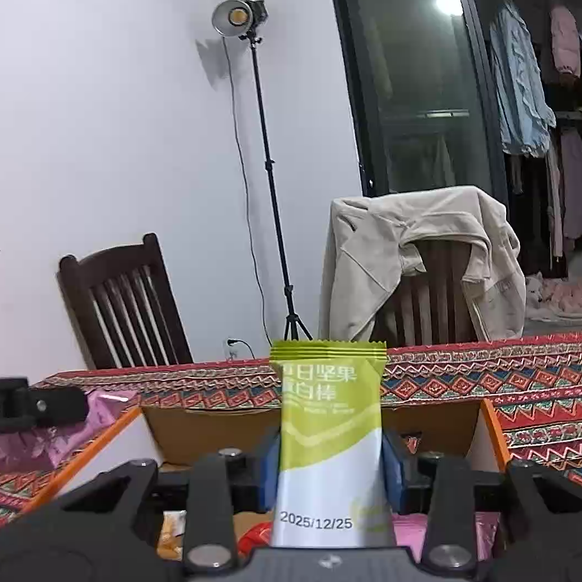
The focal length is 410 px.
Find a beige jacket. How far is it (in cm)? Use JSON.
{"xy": [372, 234], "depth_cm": 108.3}
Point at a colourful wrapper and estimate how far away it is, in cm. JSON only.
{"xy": [331, 501], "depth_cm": 10.9}
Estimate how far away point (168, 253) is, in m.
1.20
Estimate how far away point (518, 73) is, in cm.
187.8
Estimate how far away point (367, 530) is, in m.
0.10
